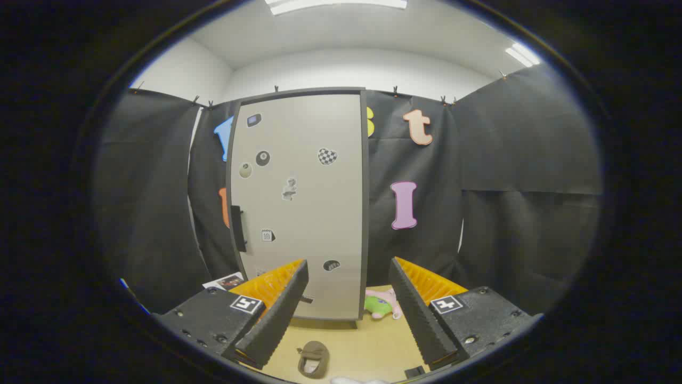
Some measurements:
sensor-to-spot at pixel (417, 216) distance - 961 millimetres
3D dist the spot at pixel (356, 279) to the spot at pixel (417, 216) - 676 millimetres
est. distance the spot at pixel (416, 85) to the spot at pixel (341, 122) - 1062 millimetres
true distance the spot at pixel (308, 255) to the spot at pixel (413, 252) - 791 millimetres
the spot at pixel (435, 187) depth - 943 millimetres
